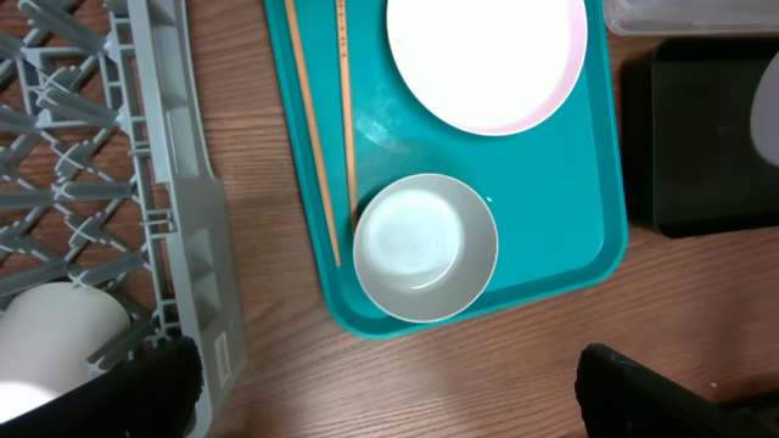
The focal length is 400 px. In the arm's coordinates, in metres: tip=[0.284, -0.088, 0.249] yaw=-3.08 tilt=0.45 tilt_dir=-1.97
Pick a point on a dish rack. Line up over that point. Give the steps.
Dish rack: at (41, 122)
Going straight down, the gripper lands at: (327, 242)
Offset right in the picture ≈ -0.205 m
Offset up in the picture ≈ 0.090 m
Picture right, in the arm's axes = (cos(yaw), sin(yaw)) = (cos(-3.08), sin(-3.08)) = (-0.998, -0.062)
Picture up, in the arm's axes = (-sin(yaw), cos(yaw)) = (0.062, -0.998)
Move = offset right · picture right + offset up · picture up = -0.205 · (-0.998, -0.062) + 0.090 · (0.062, -0.998) = (0.210, -0.077) m
Target = tip + move = (0.284, -0.088) + (0.210, -0.077) = (0.494, -0.165) m
Length of the move = √(0.210² + (-0.077)²) = 0.224 m
Lined up to begin with (within 0.02 m)? 0.224 ≥ 0.02, so no
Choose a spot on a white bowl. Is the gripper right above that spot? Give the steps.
White bowl: at (488, 54)
Going straight down, the gripper lands at: (327, 242)
Offset right in the picture ≈ 0.143 m
Offset up in the picture ≈ 0.171 m
Picture right, in the arm's axes = (cos(yaw), sin(yaw)) = (cos(-3.08), sin(-3.08)) = (-0.998, -0.062)
Picture up, in the arm's axes = (-sin(yaw), cos(yaw)) = (0.062, -0.998)
Move = offset right · picture right + offset up · picture up = 0.143 · (-0.998, -0.062) + 0.171 · (0.062, -0.998) = (-0.132, -0.180) m
Target = tip + move = (0.284, -0.088) + (-0.132, -0.180) = (0.152, -0.268) m
Length of the move = √((-0.132)² + (-0.180)²) = 0.223 m
Lined up (within 0.02 m)? 0.223 ≥ 0.02, so no
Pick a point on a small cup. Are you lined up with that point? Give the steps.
Small cup: at (426, 237)
Going straight down, the gripper lands at: (327, 242)
Offset right in the picture ≈ 0.088 m
Offset up in the picture ≈ 0.004 m
Picture right, in the arm's axes = (cos(yaw), sin(yaw)) = (cos(-3.08), sin(-3.08)) = (-0.998, -0.062)
Picture up, in the arm's axes = (-sin(yaw), cos(yaw)) = (0.062, -0.998)
Move = offset right · picture right + offset up · picture up = 0.088 · (-0.998, -0.062) + 0.004 · (0.062, -0.998) = (-0.088, -0.009) m
Target = tip + move = (0.284, -0.088) + (-0.088, -0.009) = (0.196, -0.097) m
Length of the move = √((-0.088)² + (-0.009)²) = 0.088 m
Lined up (within 0.02 m)? 0.088 ≥ 0.02, so no
